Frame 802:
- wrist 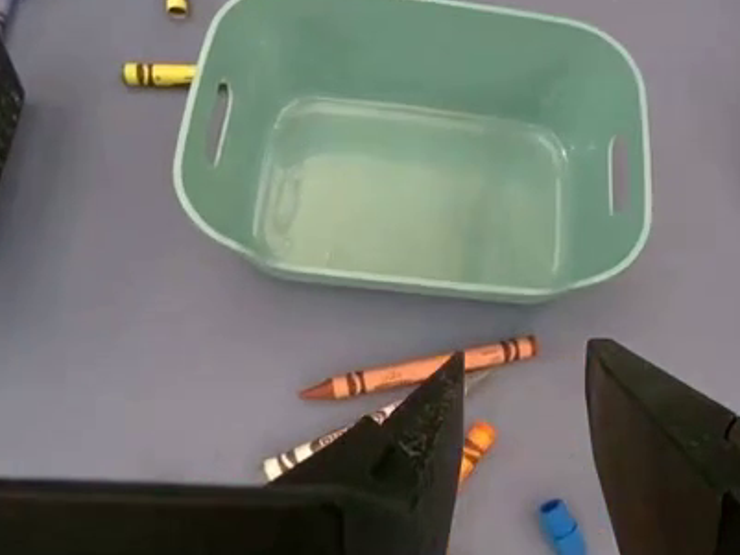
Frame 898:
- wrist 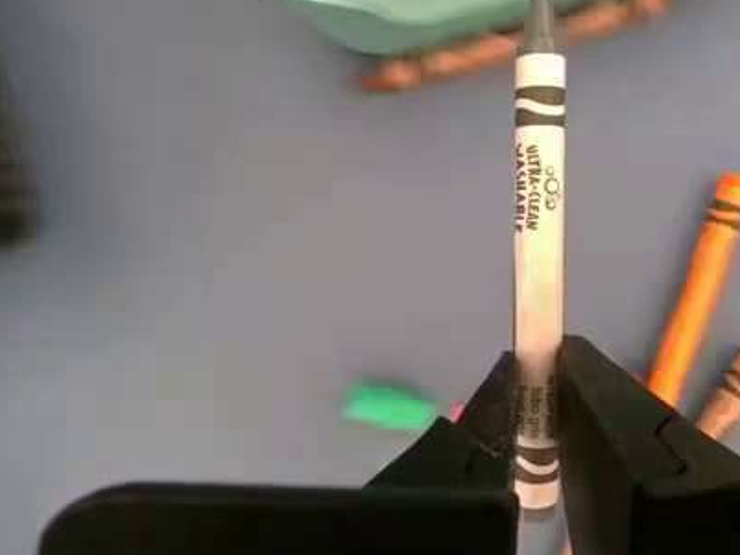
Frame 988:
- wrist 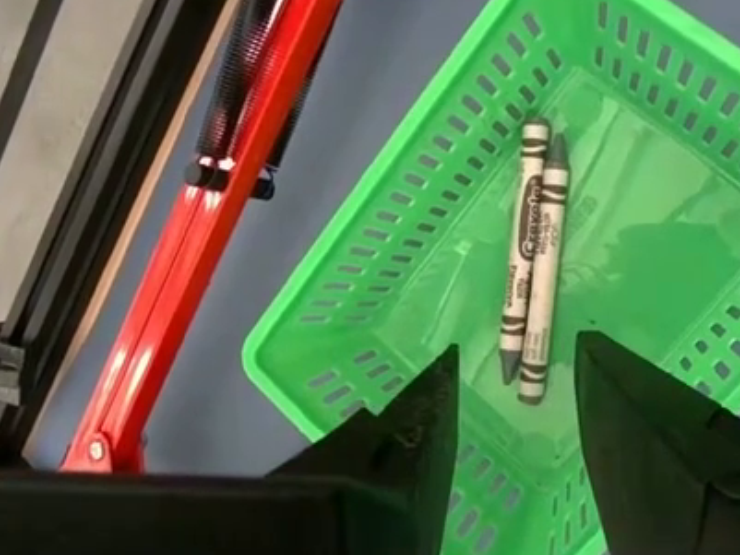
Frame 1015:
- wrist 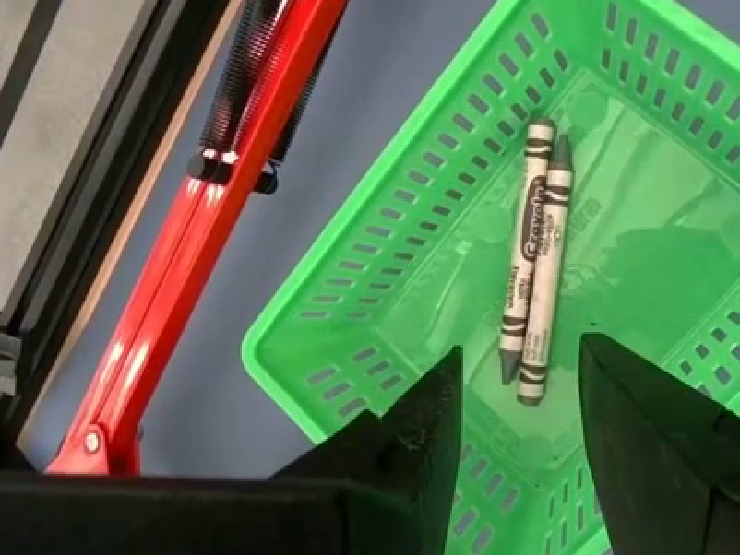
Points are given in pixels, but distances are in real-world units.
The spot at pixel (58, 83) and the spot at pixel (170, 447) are one hundred fifty-three centimetres apart.
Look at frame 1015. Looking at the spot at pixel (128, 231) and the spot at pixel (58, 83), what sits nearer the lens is the spot at pixel (128, 231).
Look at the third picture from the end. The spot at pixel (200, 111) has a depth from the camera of eighteen centimetres.
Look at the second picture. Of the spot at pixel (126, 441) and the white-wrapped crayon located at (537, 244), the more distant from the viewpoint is the spot at pixel (126, 441).
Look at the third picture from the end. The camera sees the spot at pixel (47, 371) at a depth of nineteen centimetres.
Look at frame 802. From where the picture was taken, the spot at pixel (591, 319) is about twenty-four centimetres away.
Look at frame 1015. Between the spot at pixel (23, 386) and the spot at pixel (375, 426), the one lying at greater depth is the spot at pixel (23, 386).
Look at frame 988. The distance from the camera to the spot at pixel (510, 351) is twenty centimetres.
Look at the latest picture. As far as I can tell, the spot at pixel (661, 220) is eighteen centimetres from the camera.
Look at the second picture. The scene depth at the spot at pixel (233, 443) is eighteen centimetres.
